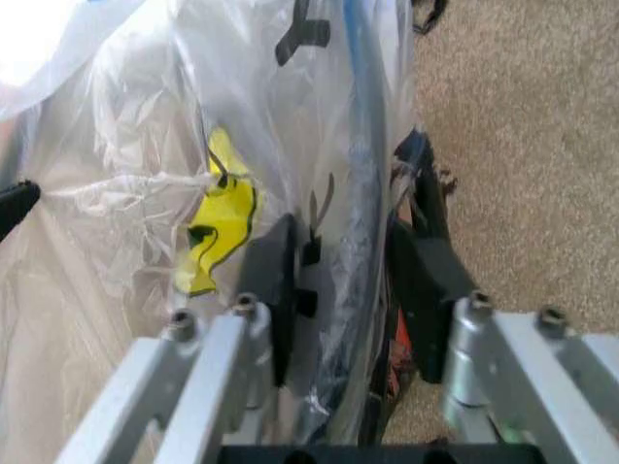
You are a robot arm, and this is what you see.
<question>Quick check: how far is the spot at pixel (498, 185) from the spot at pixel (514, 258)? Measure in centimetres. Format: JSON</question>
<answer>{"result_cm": 5.4}</answer>
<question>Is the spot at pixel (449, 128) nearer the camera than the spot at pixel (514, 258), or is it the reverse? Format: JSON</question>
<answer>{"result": "spot at pixel (514, 258)"}</answer>
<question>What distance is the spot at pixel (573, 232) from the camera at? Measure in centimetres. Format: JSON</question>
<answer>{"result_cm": 26.2}</answer>
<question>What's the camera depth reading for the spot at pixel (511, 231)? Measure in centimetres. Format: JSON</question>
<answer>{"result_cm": 28.3}</answer>
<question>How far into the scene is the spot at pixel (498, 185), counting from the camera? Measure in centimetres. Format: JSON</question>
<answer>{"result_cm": 29.6}</answer>
